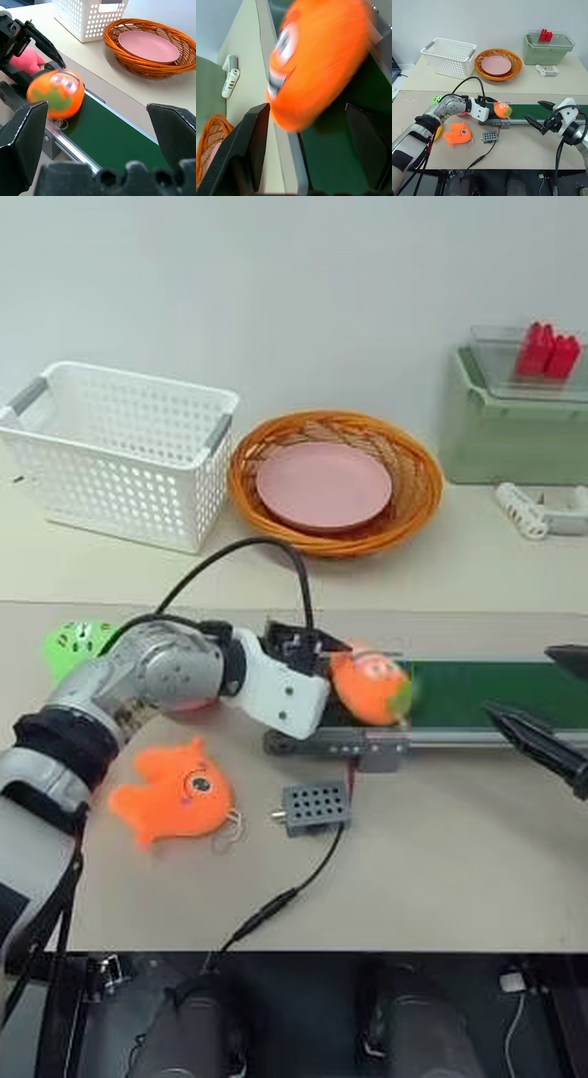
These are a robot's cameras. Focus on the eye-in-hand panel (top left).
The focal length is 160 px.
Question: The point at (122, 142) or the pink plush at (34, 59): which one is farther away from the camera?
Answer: The pink plush at (34, 59).

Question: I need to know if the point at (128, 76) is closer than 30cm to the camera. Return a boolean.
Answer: false

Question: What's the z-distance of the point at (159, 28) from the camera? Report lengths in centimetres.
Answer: About 54.2cm.

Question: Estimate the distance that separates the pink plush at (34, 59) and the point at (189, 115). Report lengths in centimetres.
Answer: Around 34.1cm.

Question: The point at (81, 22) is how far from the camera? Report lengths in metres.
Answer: Approximately 0.461m.

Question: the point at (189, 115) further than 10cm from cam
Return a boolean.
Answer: false

